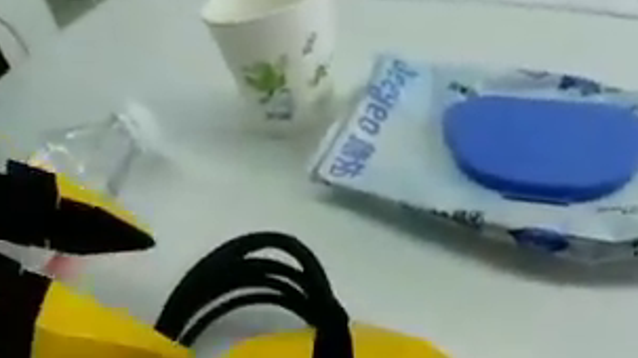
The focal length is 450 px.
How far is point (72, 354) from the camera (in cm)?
8.4
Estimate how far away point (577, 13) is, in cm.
31.5
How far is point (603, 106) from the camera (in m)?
0.20
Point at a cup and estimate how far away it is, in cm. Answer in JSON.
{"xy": [270, 24], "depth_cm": 21.3}
